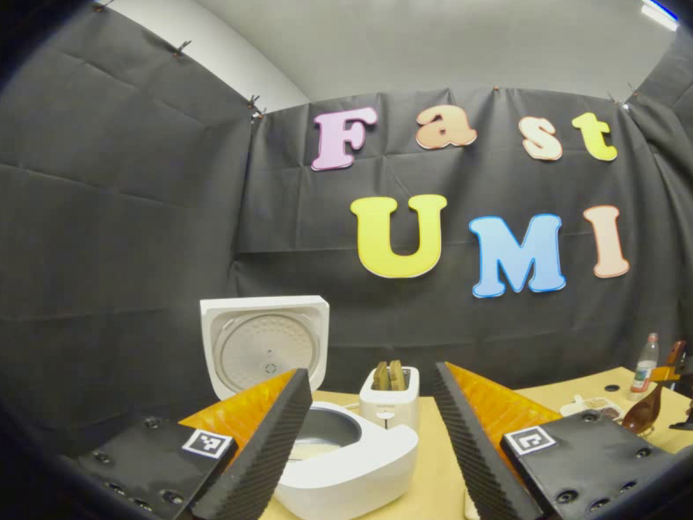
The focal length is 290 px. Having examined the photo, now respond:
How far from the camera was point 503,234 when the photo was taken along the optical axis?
34.70 inches

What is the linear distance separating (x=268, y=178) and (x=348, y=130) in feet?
1.474

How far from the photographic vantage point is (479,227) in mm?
913

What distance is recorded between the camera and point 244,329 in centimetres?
48.3

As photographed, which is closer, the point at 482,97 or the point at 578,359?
the point at 578,359

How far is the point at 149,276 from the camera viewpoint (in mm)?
772

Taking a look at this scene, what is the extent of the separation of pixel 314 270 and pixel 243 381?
2.095 ft

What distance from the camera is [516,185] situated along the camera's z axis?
0.873 meters

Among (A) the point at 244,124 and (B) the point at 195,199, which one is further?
(A) the point at 244,124

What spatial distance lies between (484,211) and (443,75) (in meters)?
2.294

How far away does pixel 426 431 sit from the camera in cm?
59.4

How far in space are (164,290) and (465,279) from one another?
3.458 ft

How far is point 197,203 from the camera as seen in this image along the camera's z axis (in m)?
0.990

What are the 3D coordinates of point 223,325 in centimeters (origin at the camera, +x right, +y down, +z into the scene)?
(-22.0, 13.3, 45.4)

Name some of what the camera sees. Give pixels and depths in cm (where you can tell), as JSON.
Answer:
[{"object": "white rice cooker", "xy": [353, 464]}, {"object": "brown wooden spoon", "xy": [643, 413]}, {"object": "bottle", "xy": [645, 363]}, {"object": "white toaster", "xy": [390, 400], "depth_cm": 55.6}]

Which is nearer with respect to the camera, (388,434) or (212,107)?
(388,434)

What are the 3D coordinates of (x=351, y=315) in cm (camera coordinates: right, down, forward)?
(1.8, 23.5, 102.2)

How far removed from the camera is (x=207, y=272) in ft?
3.361
